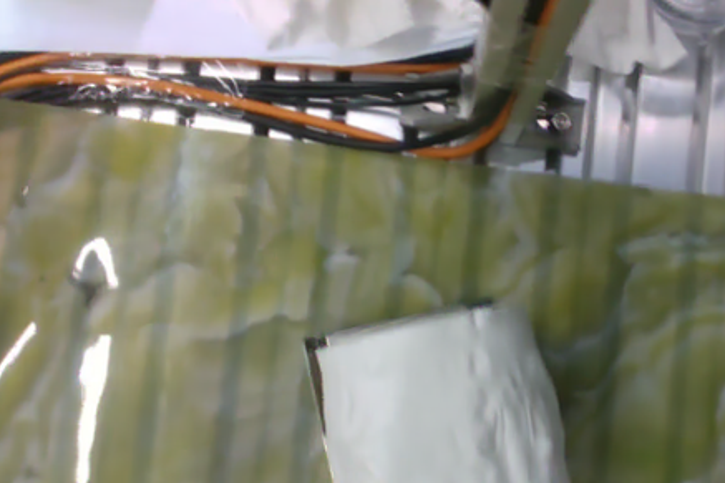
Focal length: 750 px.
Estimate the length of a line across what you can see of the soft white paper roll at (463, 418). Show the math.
Actual size ≈ 10.1 cm
Opposite edges: (323, 445), (558, 401)
Size in pixels = √((558 − 323)² + (445 − 401)²) = 239 px
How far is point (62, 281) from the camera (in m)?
0.392
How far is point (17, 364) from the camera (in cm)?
38.9
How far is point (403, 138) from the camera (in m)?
0.408
